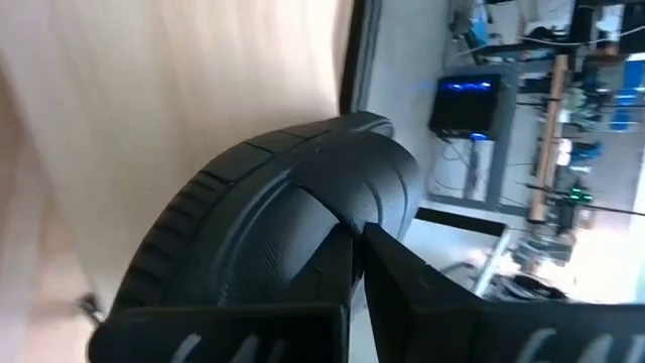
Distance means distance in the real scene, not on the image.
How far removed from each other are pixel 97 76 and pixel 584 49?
3372 mm

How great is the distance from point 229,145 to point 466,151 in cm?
312.7

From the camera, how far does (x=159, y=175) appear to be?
0.187 m

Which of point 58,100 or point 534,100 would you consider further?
point 534,100

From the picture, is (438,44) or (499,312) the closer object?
(499,312)

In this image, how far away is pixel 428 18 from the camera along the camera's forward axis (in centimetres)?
247.7

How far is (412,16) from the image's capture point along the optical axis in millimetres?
2283

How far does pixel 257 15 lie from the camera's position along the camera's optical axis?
8.25 inches

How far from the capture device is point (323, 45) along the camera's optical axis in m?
0.266

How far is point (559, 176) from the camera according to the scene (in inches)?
100.69

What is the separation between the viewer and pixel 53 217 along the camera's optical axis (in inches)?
6.97

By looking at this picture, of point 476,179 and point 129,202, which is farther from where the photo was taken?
point 476,179

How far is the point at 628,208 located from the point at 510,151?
2403mm

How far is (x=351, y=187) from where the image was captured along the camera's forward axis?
0.376ft

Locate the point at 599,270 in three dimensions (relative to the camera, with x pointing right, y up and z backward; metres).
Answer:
(3.305, -1.081, -3.958)

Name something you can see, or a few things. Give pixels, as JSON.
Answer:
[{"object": "black slide", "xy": [272, 232]}]

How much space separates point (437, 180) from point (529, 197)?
29.86 inches

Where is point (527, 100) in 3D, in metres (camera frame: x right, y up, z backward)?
(1.724, 0.714, -2.817)
